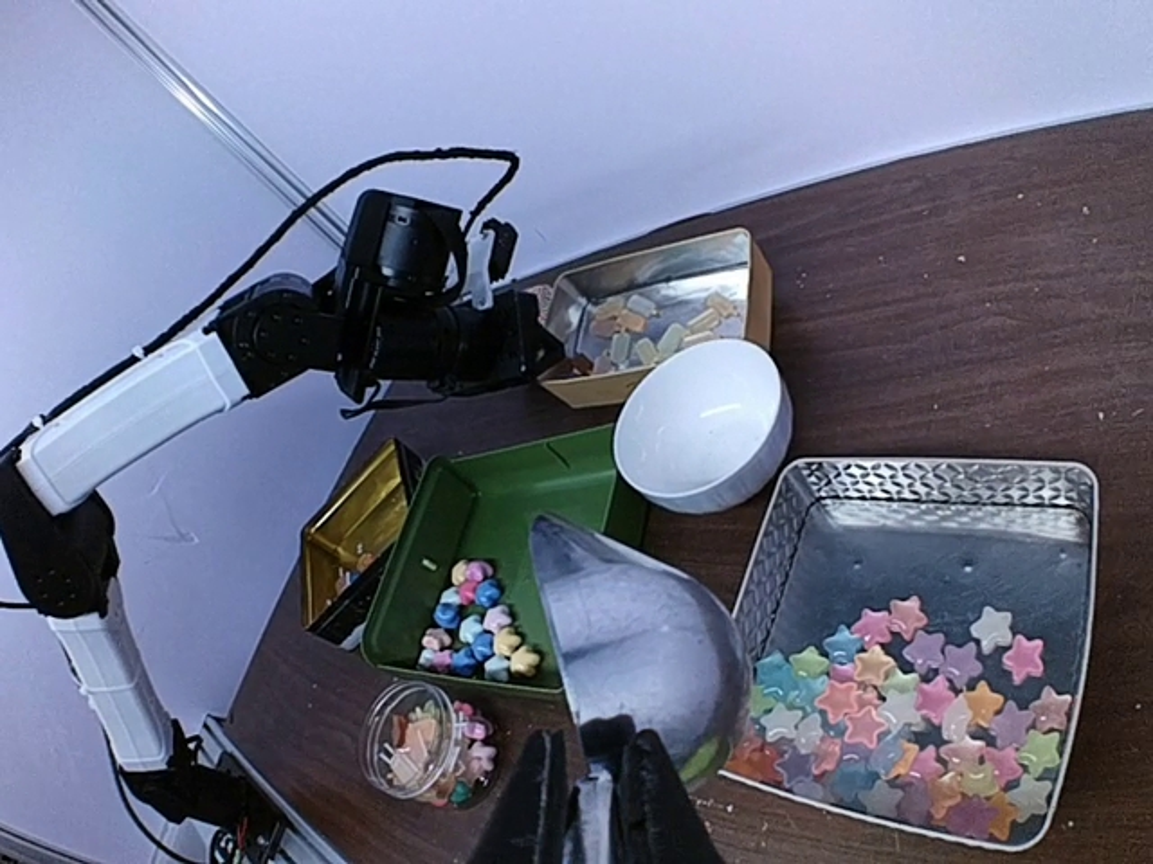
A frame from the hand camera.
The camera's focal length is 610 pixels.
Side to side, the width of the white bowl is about 11.2 centimeters.
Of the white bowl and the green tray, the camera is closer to the white bowl.
